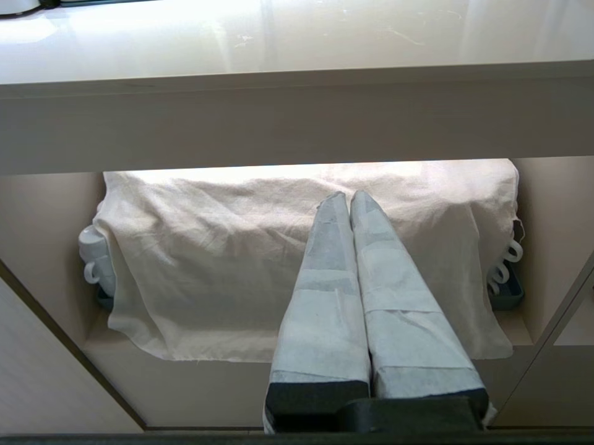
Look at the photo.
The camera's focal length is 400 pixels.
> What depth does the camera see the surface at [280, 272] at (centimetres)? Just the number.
71.4
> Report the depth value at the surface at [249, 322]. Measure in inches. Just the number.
29.7
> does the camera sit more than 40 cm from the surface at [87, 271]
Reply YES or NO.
YES
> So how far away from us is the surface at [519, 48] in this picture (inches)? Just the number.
14.6
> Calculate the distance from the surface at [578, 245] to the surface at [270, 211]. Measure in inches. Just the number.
19.0
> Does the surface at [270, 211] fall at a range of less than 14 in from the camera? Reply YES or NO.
NO
